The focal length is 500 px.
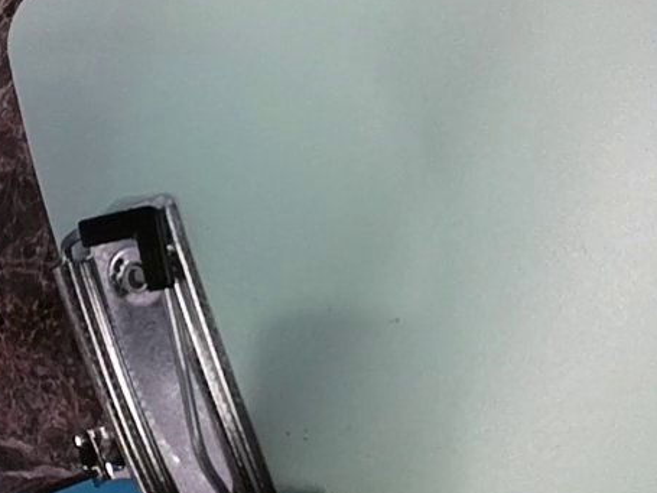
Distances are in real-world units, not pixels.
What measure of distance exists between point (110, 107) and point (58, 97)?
14 millimetres

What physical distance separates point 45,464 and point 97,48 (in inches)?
4.11

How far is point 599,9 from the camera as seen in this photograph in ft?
0.265

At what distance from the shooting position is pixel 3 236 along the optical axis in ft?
0.326

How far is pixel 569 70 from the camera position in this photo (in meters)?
0.083

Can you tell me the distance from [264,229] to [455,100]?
4.2 cm

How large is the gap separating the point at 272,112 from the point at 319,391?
5.3cm

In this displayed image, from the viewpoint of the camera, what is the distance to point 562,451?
8.8 cm

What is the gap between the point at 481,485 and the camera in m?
0.090

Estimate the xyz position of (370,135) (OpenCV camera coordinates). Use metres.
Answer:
(0.008, -0.020, 0.088)

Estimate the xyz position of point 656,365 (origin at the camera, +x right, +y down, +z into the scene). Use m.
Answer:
(0.068, 0.023, 0.085)

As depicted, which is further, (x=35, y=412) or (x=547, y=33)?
(x=35, y=412)

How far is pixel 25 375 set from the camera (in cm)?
10.3

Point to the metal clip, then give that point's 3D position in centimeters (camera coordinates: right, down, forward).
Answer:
(158, 376), at (-3.3, 2.6, 9.2)

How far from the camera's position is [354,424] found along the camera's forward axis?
0.092 meters

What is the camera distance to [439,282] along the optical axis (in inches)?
3.50
